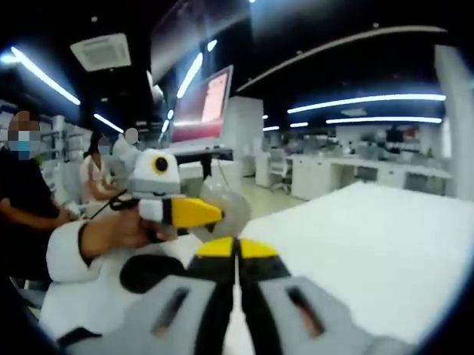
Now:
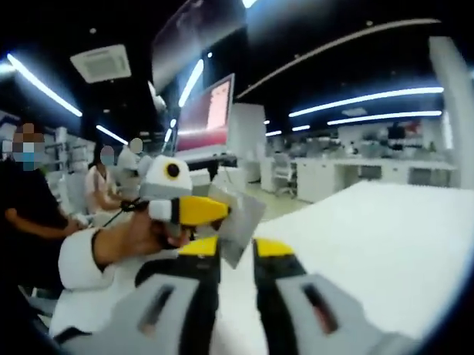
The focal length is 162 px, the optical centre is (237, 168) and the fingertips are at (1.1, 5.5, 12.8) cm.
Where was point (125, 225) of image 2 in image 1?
[113, 217]
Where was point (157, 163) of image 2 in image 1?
[145, 157]
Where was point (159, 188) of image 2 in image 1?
[147, 183]
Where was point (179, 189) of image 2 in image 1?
[168, 183]
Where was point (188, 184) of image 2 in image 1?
[177, 179]
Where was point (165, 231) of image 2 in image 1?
[154, 226]
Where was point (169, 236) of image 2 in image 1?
[158, 231]
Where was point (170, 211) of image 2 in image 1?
[162, 211]
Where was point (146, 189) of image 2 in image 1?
[134, 185]
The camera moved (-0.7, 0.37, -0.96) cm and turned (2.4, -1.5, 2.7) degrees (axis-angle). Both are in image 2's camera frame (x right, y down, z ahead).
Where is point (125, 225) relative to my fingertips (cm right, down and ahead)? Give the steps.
Match in image 1: (113, 217)
Lens distortion: too large to triangulate
Estimated depth ≈ 21.1 cm
Right of the camera ≈ -18.8 cm
Down from the camera ≈ 9.5 cm
From the fingertips = (right, down, depth) - fingertips = (-18.8, 9.5, 21.1) - (1.1, 5.5, 12.8) = (-19.9, 4.0, 8.3) cm
Between the fingers? no
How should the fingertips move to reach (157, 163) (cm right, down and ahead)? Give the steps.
Match in image 1: (145, 157)
Lens distortion: too large to triangulate
Estimated depth ≈ 22.1 cm
Right of the camera ≈ -11.9 cm
Down from the camera ≈ -0.8 cm
From the fingertips = (right, down, depth) - fingertips = (-11.9, -0.8, 22.1) - (1.1, 5.5, 12.8) = (-13.0, -6.3, 9.3) cm
Between the fingers? no
